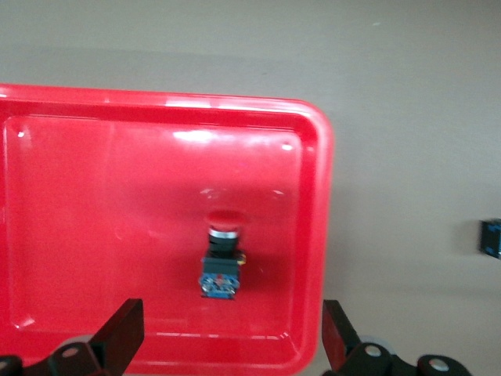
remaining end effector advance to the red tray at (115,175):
5.2 inches
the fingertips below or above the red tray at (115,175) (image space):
below
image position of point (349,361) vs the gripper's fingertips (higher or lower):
lower
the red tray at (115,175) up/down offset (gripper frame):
2.6 inches up
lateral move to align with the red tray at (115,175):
4.8 inches left
